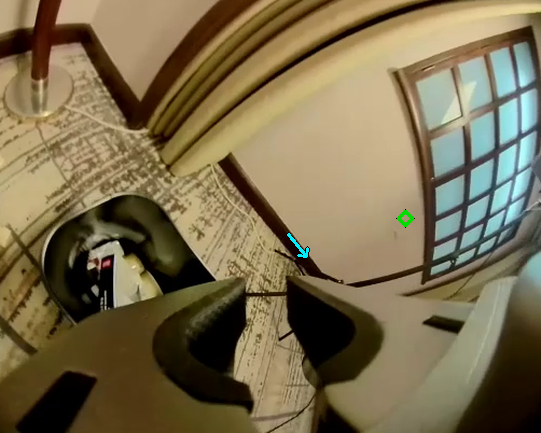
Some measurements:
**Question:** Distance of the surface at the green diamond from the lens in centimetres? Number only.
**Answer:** 81.7

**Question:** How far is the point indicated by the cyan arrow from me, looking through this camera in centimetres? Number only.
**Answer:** 119.9

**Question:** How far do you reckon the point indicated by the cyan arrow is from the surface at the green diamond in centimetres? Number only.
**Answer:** 71.2

